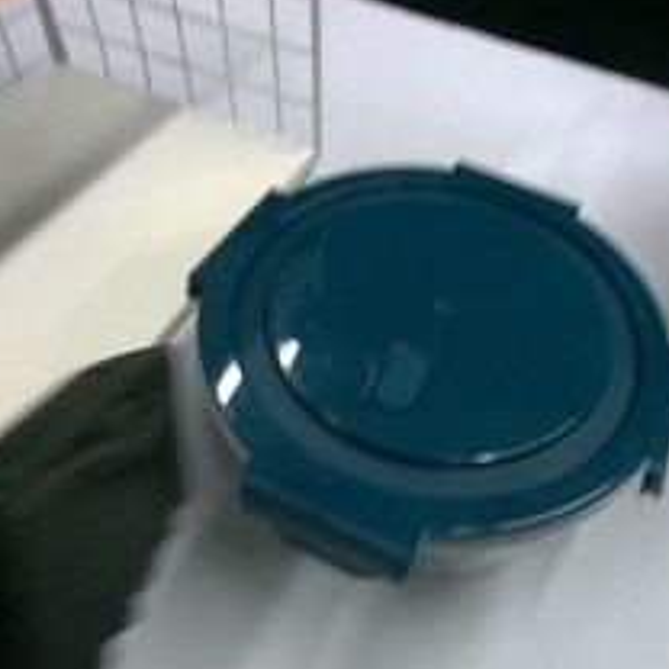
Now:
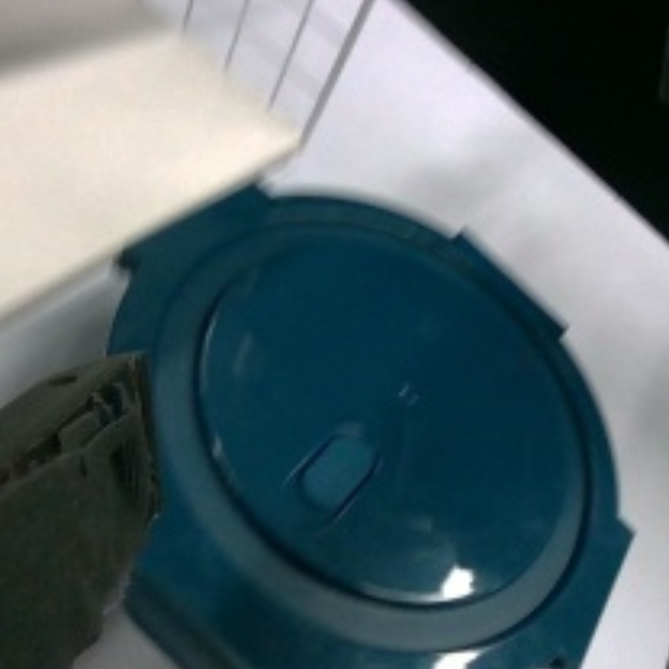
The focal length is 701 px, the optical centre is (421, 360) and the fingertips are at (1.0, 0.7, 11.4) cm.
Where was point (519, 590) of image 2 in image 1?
[593, 422]
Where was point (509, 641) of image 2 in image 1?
[595, 463]
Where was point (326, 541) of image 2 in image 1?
[408, 434]
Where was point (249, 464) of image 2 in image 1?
[330, 397]
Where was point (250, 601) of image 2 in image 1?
[361, 492]
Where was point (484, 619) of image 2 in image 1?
[568, 453]
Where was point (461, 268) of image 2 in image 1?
[464, 192]
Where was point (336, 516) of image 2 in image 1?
[410, 413]
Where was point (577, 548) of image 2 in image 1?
[638, 376]
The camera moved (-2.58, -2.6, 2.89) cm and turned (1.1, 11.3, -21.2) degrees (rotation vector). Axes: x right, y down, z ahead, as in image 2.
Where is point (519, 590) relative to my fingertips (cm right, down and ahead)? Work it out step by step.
Same point in image 1: (593, 422)
Lens distortion: small
Corrected for the turn = (593, 422) rotated by (-1.1, -11.3, 21.2) degrees = (419, 465)
Shift in y = 465 - 590 = -125 px
Pixels from centre = 465 - 360 = 105 px
Depth = (focal length * move down - pixels from centre * move ahead) / shift = (701 * (-2.6) - 105 * 2.89) / (-125) = (-1822.6 - 303.45) / (-125) = -2126.05 / (-125) = 17.0 cm
Right of the camera = (x - centre x) * depth / focal length = (519 - 421) * 17.0 / 701 = 2.4 cm
Down from the camera = (y - centre y) * depth / focal length = (590 - 360) * 17.0 / 701 = 5.6 cm
From the fingertips = (right, down, depth) - fingertips = (2.4, 5.6, 17.0) - (1.0, 0.7, 11.4) = (1.4, 4.9, 5.6) cm
Would closing now pinch that exact spot? no
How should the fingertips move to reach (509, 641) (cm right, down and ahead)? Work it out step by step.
Same point in image 1: (595, 463)
Lens distortion: small
Corrected for the turn = (595, 463) rotated by (-1.1, -11.3, 21.2) degrees = (407, 504)
Shift in y = 504 - 641 = -137 px
Pixels from centre = 504 - 360 = 144 px
Depth = (focal length * move down - pixels from centre * move ahead) / shift = (701 * (-2.6) - 144 * 2.89) / (-137) = (-1822.6 - 416.16) / (-137) = -2238.76 / (-137) = 16.3 cm
Right of the camera = (x - centre x) * depth / focal length = (509 - 421) * 16.3 / 701 = 2.0 cm
Down from the camera = (y - centre y) * depth / focal length = (641 - 360) * 16.3 / 701 = 6.5 cm
From the fingertips = (right, down, depth) - fingertips = (2.0, 6.5, 16.3) - (1.0, 0.7, 11.4) = (1.0, 5.8, 4.9) cm
Would closing now pinch that exact spot? no
